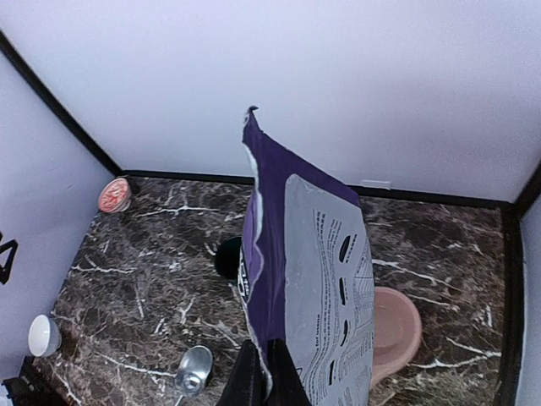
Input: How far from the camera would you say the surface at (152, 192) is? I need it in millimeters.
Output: 806 millimeters
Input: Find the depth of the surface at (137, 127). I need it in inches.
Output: 27.7 inches
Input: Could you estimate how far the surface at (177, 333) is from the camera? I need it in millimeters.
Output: 549 millimeters
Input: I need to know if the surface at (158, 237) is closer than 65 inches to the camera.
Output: Yes
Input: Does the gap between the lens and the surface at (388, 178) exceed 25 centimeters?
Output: Yes
